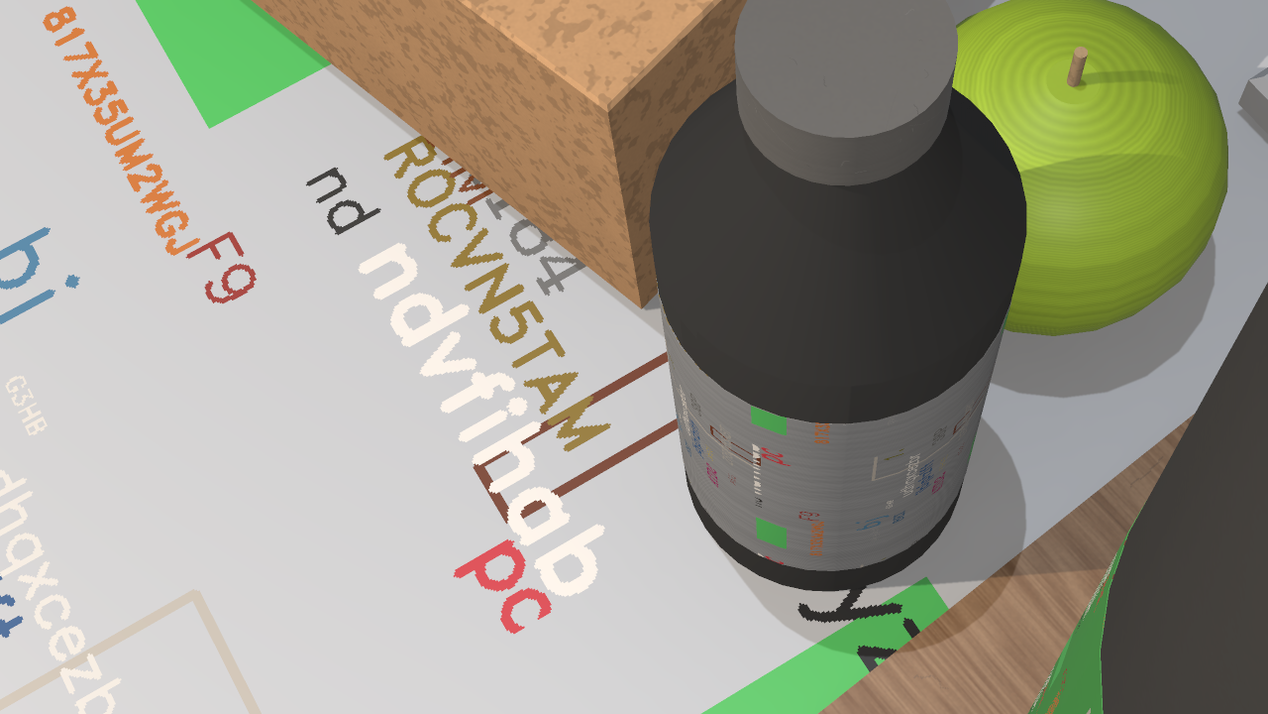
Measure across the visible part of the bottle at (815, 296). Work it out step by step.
Actual span: about 5.5 cm
Opposite edges: (659, 296), (1011, 296)
Apparent span = 1011 - 659 = 352 px
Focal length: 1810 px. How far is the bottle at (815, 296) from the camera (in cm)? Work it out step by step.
Distance from the camera = focal length * actual span / apparent span = 1810 * 5.5 / 352 = 28.3 cm
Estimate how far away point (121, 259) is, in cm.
42.4
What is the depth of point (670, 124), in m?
0.356
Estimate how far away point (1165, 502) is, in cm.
18.3
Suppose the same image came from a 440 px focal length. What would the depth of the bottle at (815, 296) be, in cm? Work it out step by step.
Distance from the camera = focal length * actual span / apparent span = 440 * 5.5 / 352 = 6.9 cm
